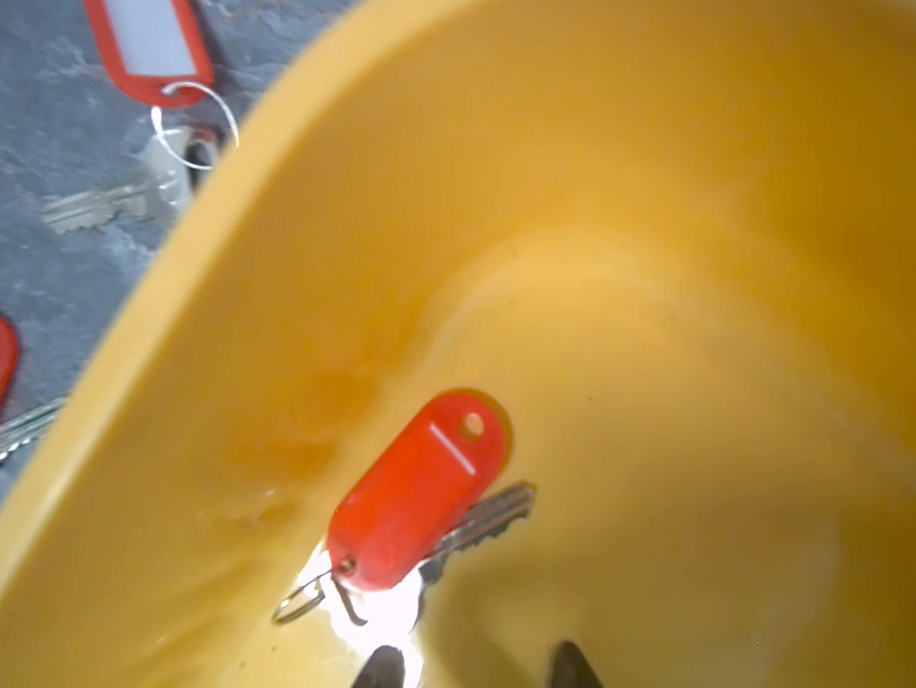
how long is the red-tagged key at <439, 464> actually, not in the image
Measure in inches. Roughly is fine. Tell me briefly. around 2 inches
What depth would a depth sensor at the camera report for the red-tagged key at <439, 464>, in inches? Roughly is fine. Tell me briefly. About 4 inches from the camera.
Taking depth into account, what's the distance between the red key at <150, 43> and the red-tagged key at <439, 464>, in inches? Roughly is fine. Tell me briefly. Close to 5 inches.
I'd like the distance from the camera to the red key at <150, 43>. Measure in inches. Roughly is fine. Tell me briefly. Maybe 4 inches.
